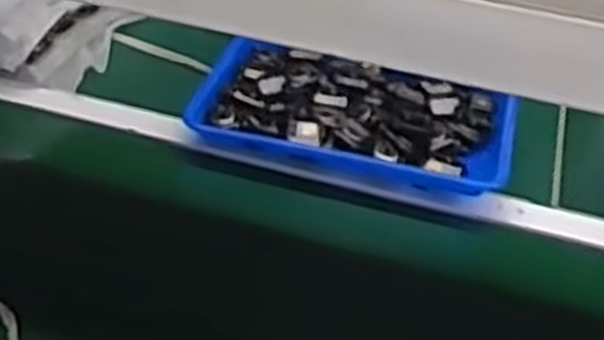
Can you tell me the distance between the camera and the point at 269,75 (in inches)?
40.15

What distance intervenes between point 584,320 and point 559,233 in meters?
0.11

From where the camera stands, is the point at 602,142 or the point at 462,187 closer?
the point at 462,187

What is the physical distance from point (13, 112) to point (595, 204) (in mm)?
643

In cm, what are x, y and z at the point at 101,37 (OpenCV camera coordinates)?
(-24.3, -16.0, 109.1)

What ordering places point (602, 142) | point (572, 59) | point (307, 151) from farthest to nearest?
point (602, 142), point (307, 151), point (572, 59)

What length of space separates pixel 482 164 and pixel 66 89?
0.46m

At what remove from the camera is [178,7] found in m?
0.42

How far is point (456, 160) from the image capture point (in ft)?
3.08

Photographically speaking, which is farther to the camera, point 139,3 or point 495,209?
point 495,209

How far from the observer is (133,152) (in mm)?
1000

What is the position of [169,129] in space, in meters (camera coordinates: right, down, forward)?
(-0.139, -0.043, 0.951)

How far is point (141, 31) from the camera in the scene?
3.728 ft

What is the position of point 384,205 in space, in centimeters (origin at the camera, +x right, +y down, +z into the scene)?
(8.1, 3.5, 92.9)

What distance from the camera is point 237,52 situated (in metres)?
1.06

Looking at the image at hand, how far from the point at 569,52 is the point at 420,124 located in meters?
0.57

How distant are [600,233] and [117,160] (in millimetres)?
506

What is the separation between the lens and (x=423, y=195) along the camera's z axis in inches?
36.42

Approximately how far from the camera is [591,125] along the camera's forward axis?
1.07 meters

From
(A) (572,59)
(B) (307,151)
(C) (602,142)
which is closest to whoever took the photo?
(A) (572,59)

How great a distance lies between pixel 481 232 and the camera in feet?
3.06

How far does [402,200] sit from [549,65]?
53.3 cm

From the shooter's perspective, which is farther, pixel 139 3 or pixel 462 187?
pixel 462 187
